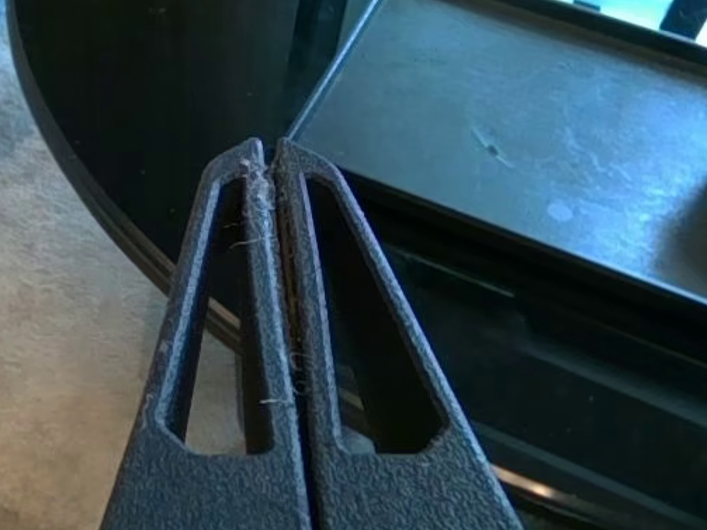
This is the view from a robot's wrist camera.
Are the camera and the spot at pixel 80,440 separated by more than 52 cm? Yes.
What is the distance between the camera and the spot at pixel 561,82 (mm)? The estimated depth of the spot at pixel 561,82 from the camera is 634 mm.
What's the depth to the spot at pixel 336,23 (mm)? Along the camera's viewing axis, the spot at pixel 336,23 is 645 mm out.
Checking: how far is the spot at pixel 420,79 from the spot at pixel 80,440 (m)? The spot at pixel 420,79 and the spot at pixel 80,440 sit about 0.504 m from each other.
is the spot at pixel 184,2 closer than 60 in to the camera Yes.
